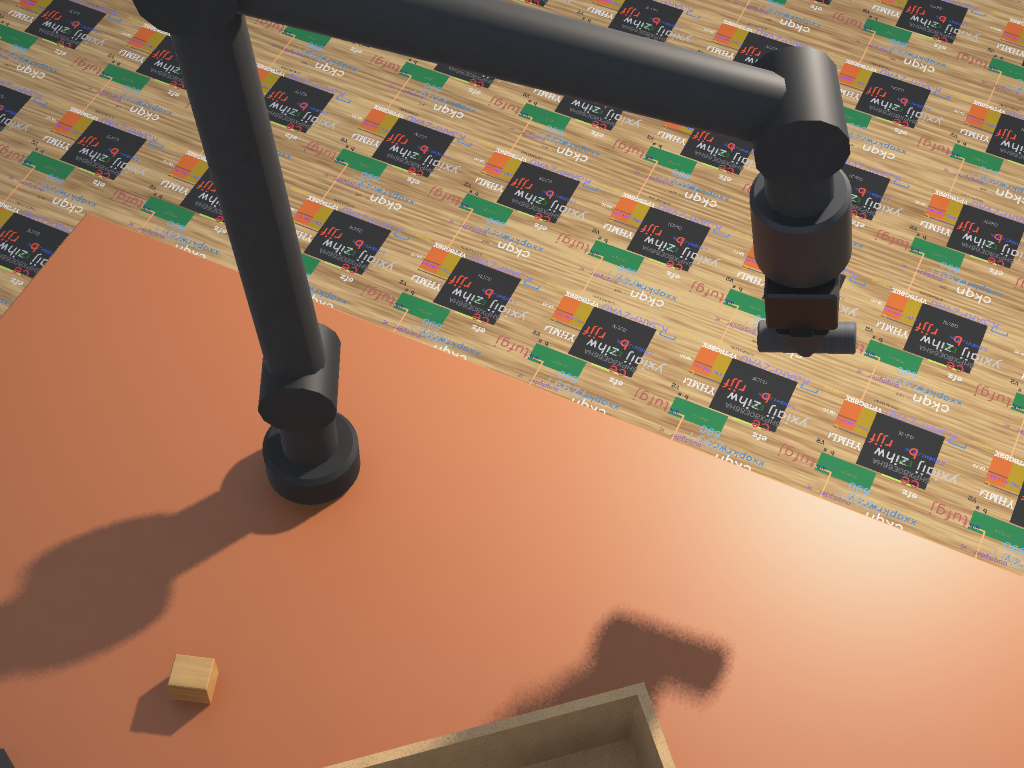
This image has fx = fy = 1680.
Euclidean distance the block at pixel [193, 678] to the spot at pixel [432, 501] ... 0.2 m
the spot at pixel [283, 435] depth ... 1.3 m
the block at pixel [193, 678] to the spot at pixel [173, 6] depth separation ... 0.3 m
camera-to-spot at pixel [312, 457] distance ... 1.3 m
